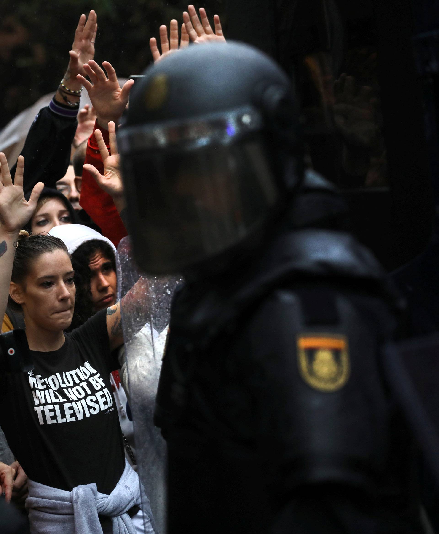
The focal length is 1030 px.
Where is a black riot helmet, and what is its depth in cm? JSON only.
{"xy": [207, 155], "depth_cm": 148.3}
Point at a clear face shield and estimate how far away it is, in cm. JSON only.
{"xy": [194, 187], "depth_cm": 149.2}
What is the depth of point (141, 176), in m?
1.522
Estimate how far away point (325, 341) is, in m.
1.404
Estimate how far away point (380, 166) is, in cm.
193.8
